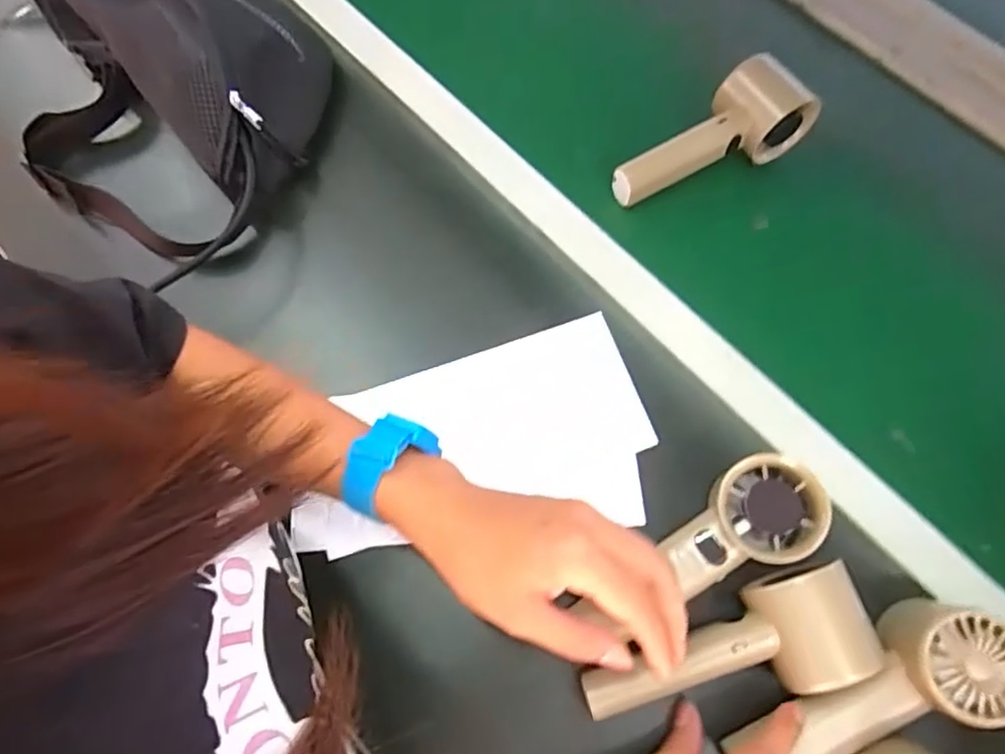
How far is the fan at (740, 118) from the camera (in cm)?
48.0
